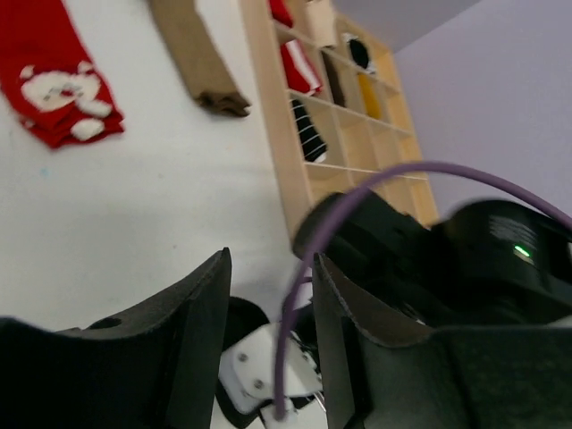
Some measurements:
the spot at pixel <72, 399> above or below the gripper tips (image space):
below
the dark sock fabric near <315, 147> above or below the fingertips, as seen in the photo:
above
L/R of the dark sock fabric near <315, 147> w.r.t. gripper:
right
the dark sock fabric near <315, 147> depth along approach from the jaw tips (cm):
30.8
